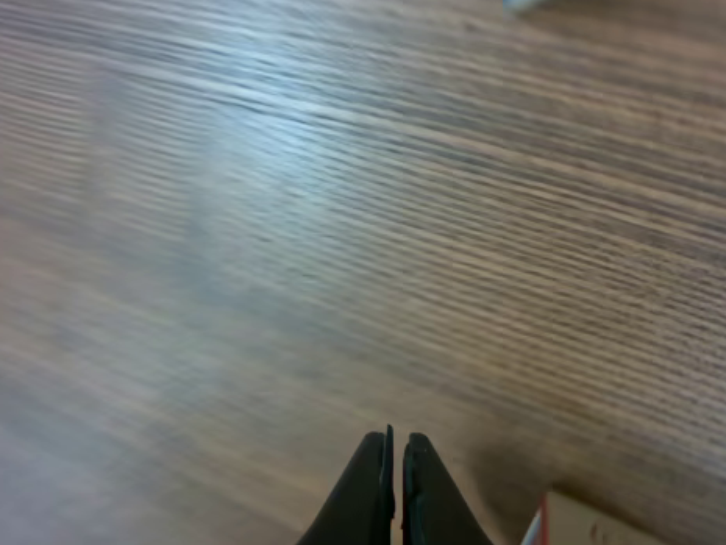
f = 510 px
Q1. Check whether the distance from the camera to the spot at pixel column 612, row 330 is below 7.4 cm. Reply YES or NO.
A1. NO.

Q2. What depth does the camera see the spot at pixel column 723, row 370 at, in centimeters? A rough figure will do.
A2. The camera is 10 cm from the spot at pixel column 723, row 370.

Q3. Can you estimate how far the spot at pixel column 612, row 330 is from the spot at pixel column 153, row 244, in centimeters? A rough figure will do.
A3. Around 12 cm, point to point.

Q4. Distance, the spot at pixel column 174, row 175 to the spot at pixel column 723, row 370, in centimeters? A rough figure will do.
A4. Best guess: 14 cm.

